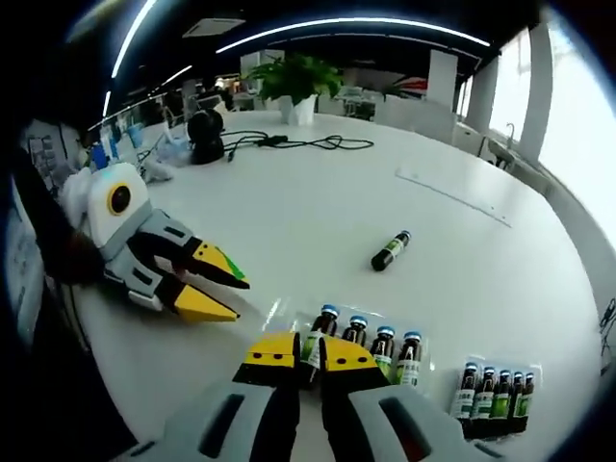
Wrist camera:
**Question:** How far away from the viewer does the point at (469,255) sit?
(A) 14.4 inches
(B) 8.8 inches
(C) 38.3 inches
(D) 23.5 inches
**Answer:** B

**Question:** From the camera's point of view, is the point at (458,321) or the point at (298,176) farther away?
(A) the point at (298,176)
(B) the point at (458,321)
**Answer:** A

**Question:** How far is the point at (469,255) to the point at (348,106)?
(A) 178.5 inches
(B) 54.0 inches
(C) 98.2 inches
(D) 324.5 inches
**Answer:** A

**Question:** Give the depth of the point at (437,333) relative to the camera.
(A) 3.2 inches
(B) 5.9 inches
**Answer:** B

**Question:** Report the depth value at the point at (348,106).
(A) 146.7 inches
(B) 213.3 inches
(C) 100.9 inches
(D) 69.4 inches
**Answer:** A

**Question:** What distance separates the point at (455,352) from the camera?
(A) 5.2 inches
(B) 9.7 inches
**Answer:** A

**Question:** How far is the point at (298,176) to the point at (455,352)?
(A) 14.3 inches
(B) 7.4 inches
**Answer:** A

